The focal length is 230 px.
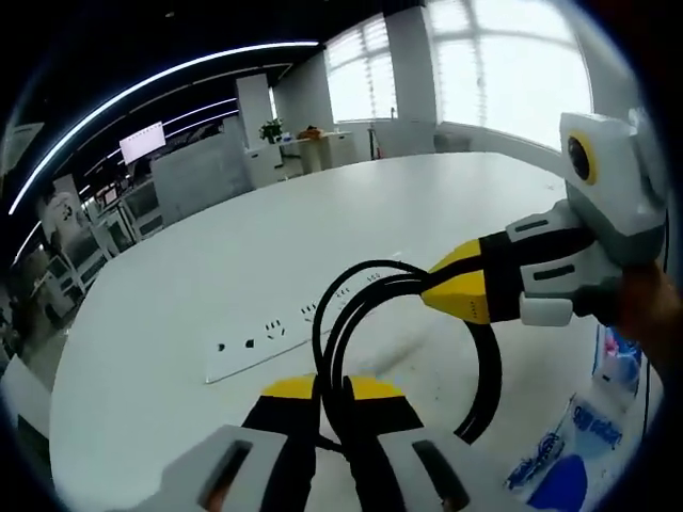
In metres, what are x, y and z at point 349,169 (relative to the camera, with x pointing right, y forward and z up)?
(0.044, 0.718, 0.351)

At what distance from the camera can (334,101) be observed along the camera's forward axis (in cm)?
333.5

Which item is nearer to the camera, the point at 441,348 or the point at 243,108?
the point at 441,348

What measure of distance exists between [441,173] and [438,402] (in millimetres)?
682

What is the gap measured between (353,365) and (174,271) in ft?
1.21

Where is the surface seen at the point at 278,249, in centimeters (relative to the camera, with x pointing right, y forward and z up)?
(-9.3, 34.9, 3.5)

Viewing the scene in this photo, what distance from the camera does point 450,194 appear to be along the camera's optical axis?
46.6cm

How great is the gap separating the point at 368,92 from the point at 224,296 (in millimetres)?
3611

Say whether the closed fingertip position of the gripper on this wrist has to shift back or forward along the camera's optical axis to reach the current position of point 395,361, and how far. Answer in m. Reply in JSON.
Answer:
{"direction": "forward", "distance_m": 0.056}

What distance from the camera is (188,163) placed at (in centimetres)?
76.0

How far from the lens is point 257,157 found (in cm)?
241.2

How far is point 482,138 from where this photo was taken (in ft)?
5.12

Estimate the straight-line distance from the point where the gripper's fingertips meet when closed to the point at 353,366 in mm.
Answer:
68

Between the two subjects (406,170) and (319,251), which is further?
(406,170)

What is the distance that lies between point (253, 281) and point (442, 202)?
402mm

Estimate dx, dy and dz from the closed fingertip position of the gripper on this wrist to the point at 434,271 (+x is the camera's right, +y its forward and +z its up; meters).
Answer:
(0.068, 0.016, 0.050)

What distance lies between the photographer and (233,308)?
254 mm

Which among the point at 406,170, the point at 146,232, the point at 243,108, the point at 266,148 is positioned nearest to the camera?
the point at 406,170

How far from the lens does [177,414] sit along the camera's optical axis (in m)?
0.14

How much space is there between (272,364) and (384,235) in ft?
0.81

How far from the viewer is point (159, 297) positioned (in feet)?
0.95

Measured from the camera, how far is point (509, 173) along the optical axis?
0.67 m

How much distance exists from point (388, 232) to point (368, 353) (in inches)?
8.57

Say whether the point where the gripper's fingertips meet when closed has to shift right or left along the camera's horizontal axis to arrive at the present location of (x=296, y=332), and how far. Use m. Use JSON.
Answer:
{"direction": "left", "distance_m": 0.038}

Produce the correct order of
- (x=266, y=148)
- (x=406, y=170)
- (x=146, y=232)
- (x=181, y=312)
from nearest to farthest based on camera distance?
1. (x=181, y=312)
2. (x=406, y=170)
3. (x=146, y=232)
4. (x=266, y=148)

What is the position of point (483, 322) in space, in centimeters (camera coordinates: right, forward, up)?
(8.4, 10.6, -2.9)

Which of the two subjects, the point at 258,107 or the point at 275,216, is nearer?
the point at 275,216
